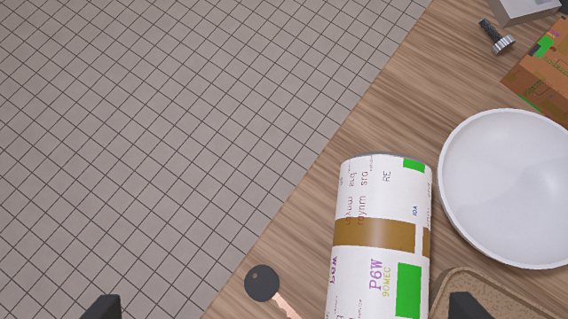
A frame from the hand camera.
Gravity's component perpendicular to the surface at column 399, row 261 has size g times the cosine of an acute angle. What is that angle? 9 degrees
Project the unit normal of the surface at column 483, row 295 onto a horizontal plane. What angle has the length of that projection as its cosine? 90 degrees
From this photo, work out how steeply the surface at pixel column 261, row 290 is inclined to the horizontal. 0 degrees
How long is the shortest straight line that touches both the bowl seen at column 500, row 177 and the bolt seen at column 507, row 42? 72 millimeters
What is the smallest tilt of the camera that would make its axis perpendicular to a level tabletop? 18 degrees
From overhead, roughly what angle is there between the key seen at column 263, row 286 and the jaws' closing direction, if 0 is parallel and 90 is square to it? 54 degrees
